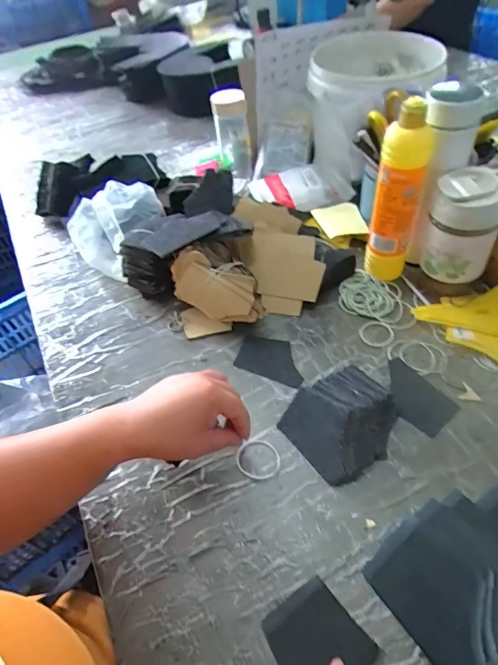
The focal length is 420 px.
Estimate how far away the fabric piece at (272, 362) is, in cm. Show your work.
Edge pixels: (236, 355), (303, 380)
Actual span ≈ 9.2 cm
Apparent span = √((303 − 236)² + (380 − 355)²) = 72 px
Depth = focal length × actual span ÷ apparent span = 420 × 9.2 ÷ 72 = 53.7 cm
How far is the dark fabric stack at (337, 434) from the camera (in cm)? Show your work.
Edge pixels: (300, 387), (370, 466)
Actual span ≈ 11.4 cm
Apparent span = √((370 − 300)² + (466 − 387)²) = 106 px
Depth = focal length × actual span ÷ apparent span = 420 × 11.4 ÷ 106 = 45.2 cm
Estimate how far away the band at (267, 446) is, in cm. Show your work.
Edge pixels: (235, 460), (281, 460)
Actual span ≈ 4.8 cm
Apparent span = 281 − 235 = 46 px
Depth = focal length × actual span ÷ apparent span = 420 × 4.8 ÷ 46 = 43.8 cm
